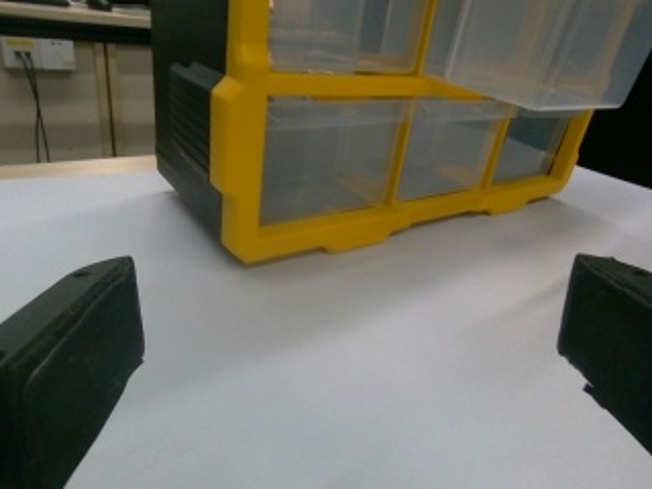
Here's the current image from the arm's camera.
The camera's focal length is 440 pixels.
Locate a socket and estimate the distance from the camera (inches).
column 35, row 51, 43 inches
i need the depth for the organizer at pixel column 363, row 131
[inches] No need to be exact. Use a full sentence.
The estimated depth of the organizer at pixel column 363, row 131 from the camera is 12 inches.
